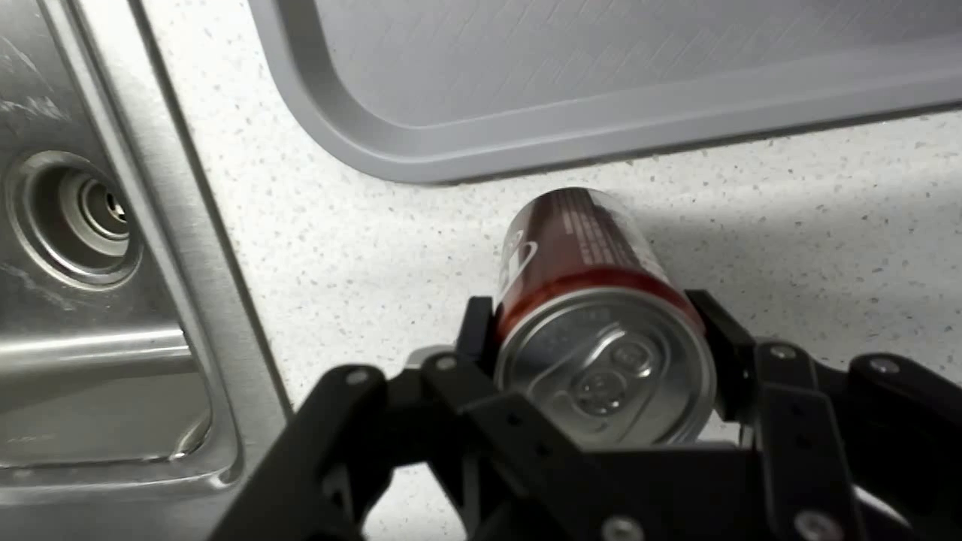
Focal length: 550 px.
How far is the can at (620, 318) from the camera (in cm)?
13.5
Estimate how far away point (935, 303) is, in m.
0.23
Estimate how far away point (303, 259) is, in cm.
26.8
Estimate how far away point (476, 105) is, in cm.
22.5
